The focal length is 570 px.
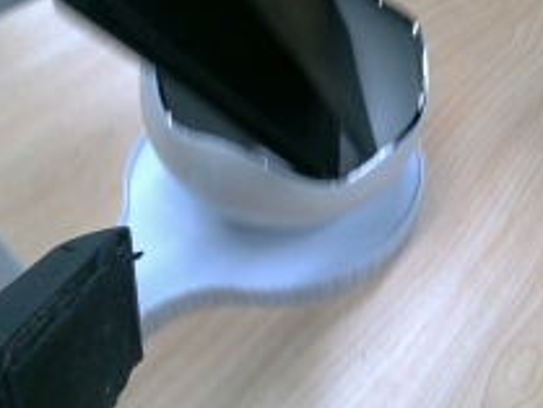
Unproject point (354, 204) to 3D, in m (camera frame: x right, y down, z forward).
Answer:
(0.038, 0.000, 0.252)

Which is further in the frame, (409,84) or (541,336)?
(409,84)

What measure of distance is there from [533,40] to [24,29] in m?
0.39

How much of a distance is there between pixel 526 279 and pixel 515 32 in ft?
0.72

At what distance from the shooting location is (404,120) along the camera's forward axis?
271 millimetres

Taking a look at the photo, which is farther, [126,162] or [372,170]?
[126,162]

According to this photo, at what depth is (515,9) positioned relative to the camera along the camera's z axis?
1.393ft

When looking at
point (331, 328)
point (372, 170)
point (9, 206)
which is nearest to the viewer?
point (372, 170)

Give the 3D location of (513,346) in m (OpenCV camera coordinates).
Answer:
(0.111, 0.066, 0.249)

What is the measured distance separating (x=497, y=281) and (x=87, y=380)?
0.24 m

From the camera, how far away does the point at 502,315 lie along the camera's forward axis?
10.25 inches

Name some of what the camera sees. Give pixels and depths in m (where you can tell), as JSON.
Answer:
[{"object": "cup", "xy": [284, 185], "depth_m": 0.230}, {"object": "phone", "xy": [219, 27]}]

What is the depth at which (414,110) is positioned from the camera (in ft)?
0.86

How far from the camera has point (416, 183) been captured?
11.90 inches

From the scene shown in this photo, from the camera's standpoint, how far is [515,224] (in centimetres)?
29.4

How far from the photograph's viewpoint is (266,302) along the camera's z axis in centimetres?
27.4

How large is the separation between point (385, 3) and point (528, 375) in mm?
189

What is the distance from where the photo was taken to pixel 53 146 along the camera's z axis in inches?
14.39
